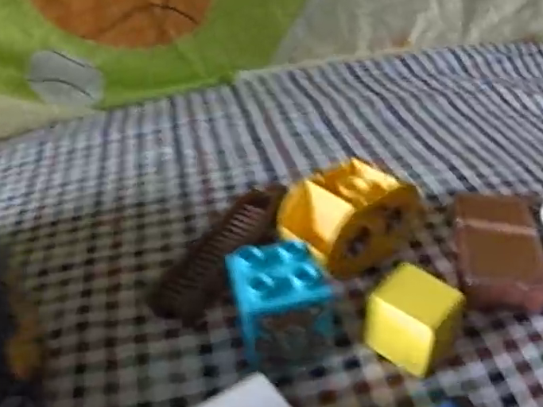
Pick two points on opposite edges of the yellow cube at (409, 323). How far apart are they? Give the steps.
Actual size ≈ 3.7 cm
Opposite edges: (388, 361), (437, 277)
Size in the image = sqrt((437 - 388)^2 + (361 - 277)^2) = 97 px
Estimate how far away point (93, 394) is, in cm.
18.7
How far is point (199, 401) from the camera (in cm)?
18.1
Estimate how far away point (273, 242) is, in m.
0.245
